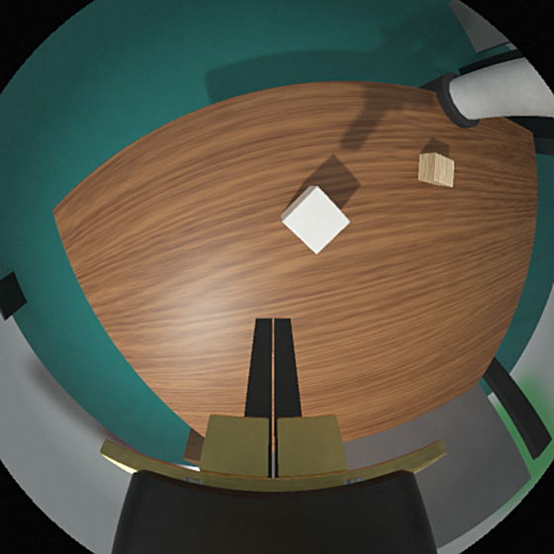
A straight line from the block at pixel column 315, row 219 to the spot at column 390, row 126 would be 16.4 centimetres long.
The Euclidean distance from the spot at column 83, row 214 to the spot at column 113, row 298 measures 14.9 centimetres.
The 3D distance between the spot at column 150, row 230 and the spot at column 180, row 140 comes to 11.9 centimetres.
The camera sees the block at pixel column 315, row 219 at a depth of 18.3 centimetres.
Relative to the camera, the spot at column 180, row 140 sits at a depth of 18.4 centimetres.
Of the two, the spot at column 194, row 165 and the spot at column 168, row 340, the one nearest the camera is the spot at column 194, row 165.
